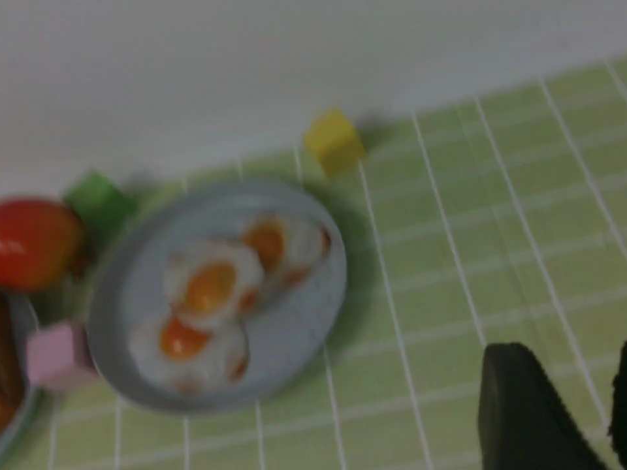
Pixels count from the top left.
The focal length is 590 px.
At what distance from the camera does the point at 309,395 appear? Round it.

The camera is 36 cm from the point at 309,395.

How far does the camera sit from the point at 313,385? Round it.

About 36 cm.

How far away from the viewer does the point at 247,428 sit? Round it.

About 36 cm.

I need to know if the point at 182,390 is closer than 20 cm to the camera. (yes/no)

no

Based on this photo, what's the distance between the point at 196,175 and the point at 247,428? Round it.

About 22 cm, straight-line.

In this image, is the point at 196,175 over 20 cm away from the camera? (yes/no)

yes

